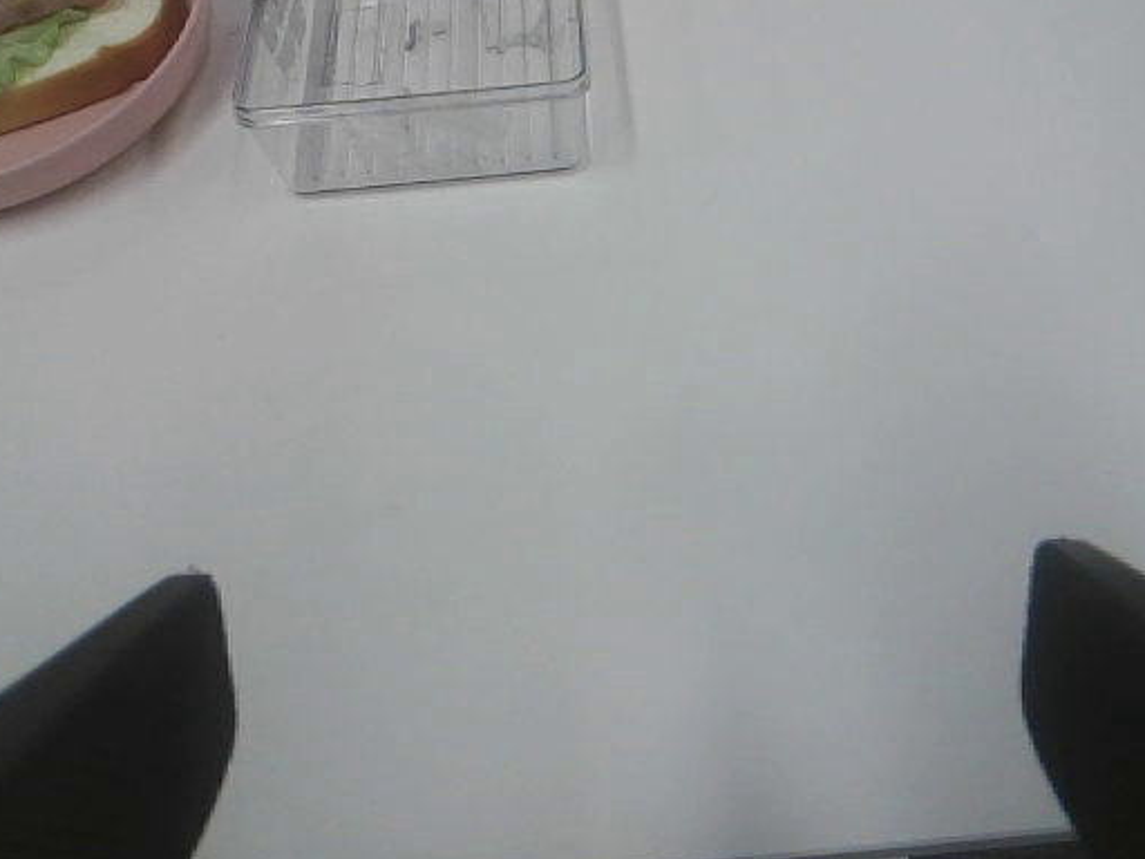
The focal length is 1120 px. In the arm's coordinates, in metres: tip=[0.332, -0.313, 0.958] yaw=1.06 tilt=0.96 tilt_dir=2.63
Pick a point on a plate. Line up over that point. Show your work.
Plate: at (7, 171)
Spot straight below the gripper: below the picture
Offset right in the picture ≈ -0.222 m
Offset up in the picture ≈ 0.257 m
Picture right, in the arm's axes = (cos(yaw), sin(yaw)) = (cos(1.06), sin(1.06)) = (0.489, 0.872)
Picture up, in the arm's axes = (-sin(yaw), cos(yaw)) = (-0.872, 0.489)
Move = offset right × picture right + offset up × picture up = -0.222 × (0.489, 0.872) + 0.257 × (-0.872, 0.489) = (-0.333, -0.068) m
Target = tip + move = (0.332, -0.313) + (-0.333, -0.068) = (-0.001, -0.381) m
Distance to move = √((-0.333)² + (-0.068)²) = 0.340 m
Lined up before moving (within 0.02 m)? 0.340 ≥ 0.02, so no
